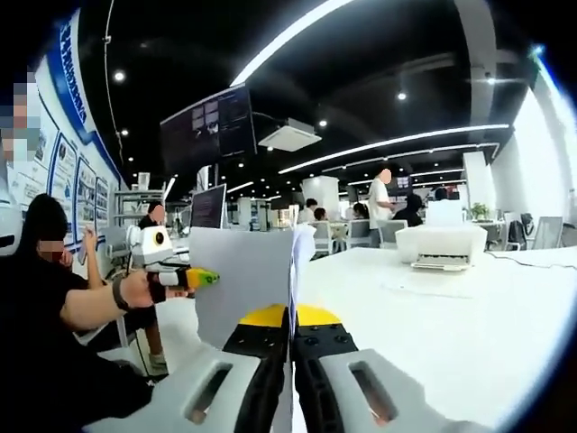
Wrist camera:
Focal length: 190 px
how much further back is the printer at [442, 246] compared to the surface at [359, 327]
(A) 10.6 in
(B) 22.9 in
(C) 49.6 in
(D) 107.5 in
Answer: A
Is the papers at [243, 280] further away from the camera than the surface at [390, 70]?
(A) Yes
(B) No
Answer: B
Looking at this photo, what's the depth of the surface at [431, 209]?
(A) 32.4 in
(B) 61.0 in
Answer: A
